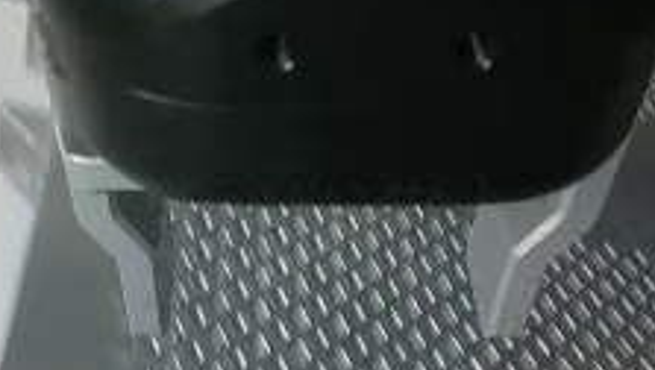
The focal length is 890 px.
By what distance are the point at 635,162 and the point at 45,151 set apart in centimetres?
37.9

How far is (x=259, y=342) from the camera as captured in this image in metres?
0.413

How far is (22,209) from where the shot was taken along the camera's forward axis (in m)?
0.476

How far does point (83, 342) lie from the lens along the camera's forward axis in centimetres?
38.1

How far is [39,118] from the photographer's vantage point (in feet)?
1.599

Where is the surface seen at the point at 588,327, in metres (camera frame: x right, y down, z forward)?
(0.140, 0.077, 0.488)

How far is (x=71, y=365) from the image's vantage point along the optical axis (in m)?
0.371

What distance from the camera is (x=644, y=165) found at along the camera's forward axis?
1.999 feet

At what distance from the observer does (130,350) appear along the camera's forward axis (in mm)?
385

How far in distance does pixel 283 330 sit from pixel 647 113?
35.9 cm

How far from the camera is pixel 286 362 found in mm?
408

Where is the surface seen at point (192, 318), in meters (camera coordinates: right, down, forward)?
(-0.063, 0.062, 0.411)

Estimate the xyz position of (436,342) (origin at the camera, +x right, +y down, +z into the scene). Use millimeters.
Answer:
(54, 79, 446)

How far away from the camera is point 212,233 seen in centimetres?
45.0
